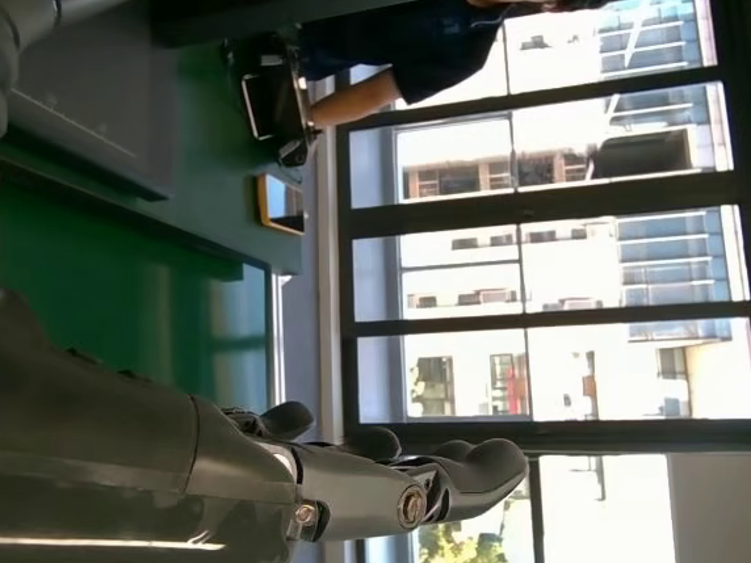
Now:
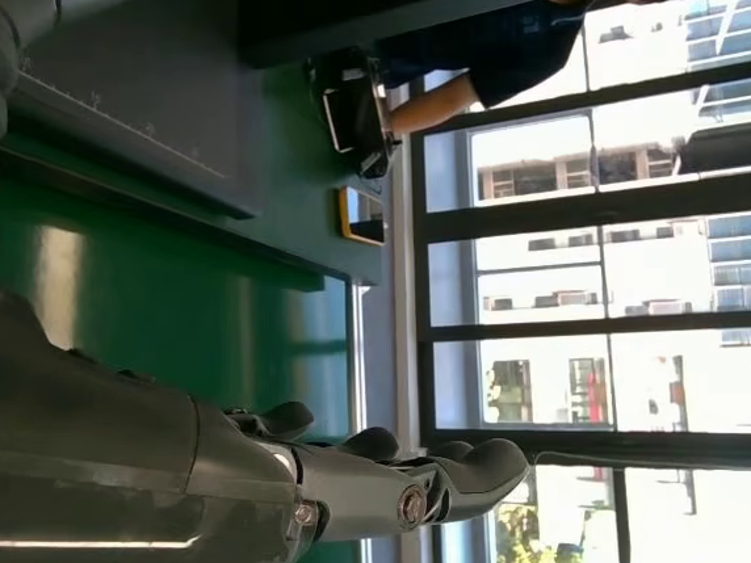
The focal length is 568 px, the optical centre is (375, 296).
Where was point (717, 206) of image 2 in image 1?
[624, 209]
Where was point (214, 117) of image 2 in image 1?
[124, 94]
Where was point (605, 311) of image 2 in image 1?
[523, 308]
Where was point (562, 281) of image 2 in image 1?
[483, 278]
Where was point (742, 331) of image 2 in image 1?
[646, 325]
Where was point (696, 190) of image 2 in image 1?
[605, 194]
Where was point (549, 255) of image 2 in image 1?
[471, 253]
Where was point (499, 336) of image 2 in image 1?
[422, 331]
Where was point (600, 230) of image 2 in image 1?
[519, 230]
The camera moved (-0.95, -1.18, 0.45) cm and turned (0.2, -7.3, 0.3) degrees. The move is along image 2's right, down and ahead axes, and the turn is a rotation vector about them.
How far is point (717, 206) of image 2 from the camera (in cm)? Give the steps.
In image 1: (624, 209)
Lens distortion: small
With the camera's turn undone = (624, 209) rotated by (-0.2, 7.3, -0.3) degrees = (715, 204)
Disparity in x = 715 - 717 = -2 px, too small to triangulate
Estimated depth ≈ 246.9 cm
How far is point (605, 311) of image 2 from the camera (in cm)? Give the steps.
In image 1: (523, 308)
Lens distortion: small
With the camera's turn undone = (523, 308) rotated by (-0.2, 7.3, -0.3) degrees = (603, 310)
Disparity in x = 603 - 605 = -2 px, too small to triangulate
Estimated depth ≈ 263.8 cm
